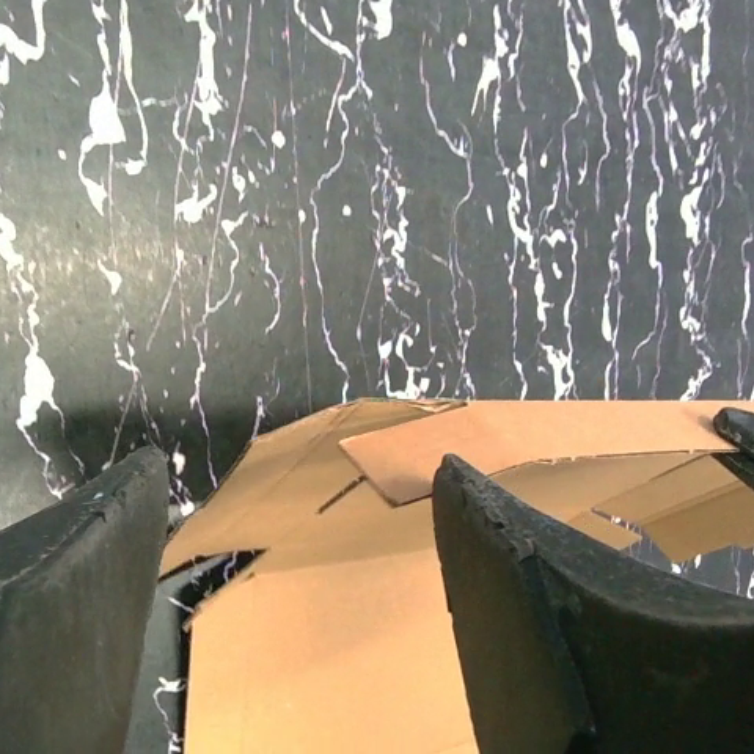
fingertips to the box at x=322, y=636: 222 mm
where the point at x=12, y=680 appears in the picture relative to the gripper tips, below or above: below
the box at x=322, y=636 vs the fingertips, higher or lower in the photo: lower
